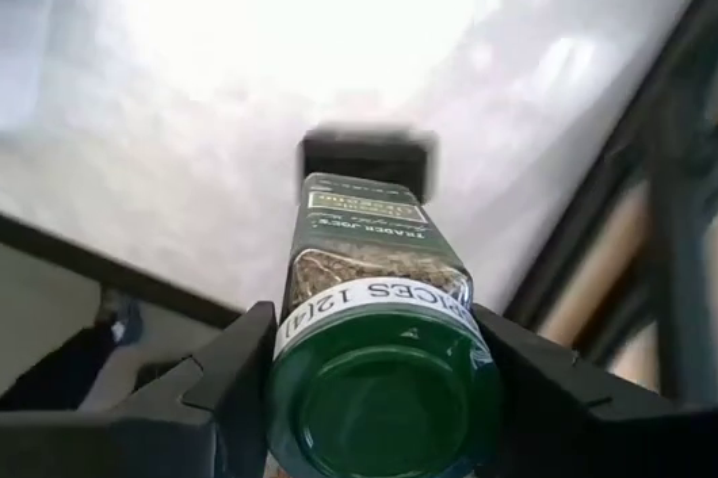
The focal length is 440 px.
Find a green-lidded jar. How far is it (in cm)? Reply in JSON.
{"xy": [384, 392], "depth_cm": 7.7}
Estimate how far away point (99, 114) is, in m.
0.27
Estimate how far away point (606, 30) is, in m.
0.24
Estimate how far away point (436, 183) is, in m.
0.27
